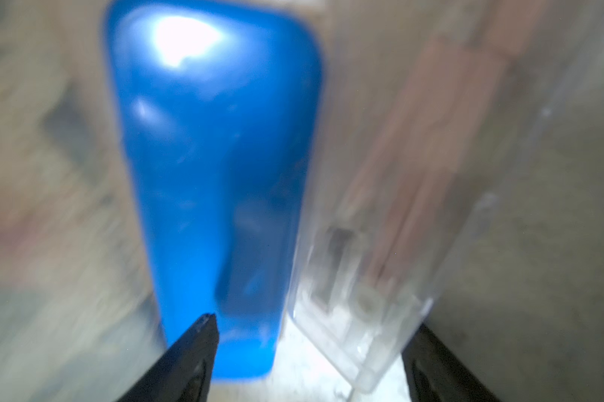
In the wrist camera image, pointing straight at the blue case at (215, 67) requires the gripper to move up.
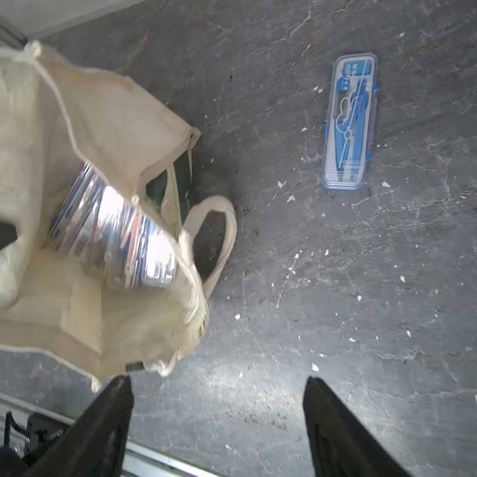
In the wrist camera image, pointing straight at the bag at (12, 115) requires the gripper to move up.
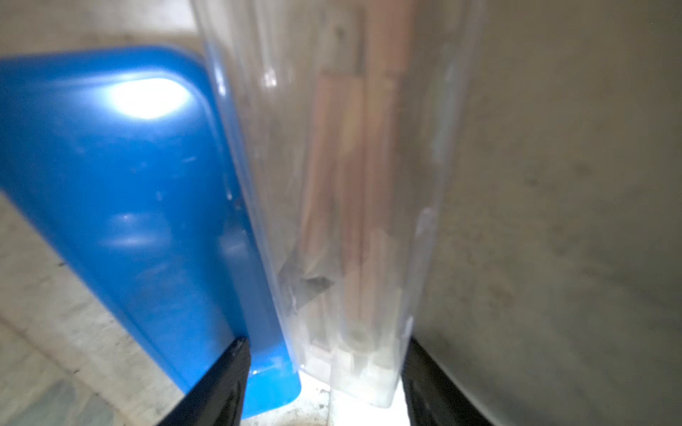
In the wrist camera image, pointing straight at the blue case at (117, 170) requires the gripper to move up.
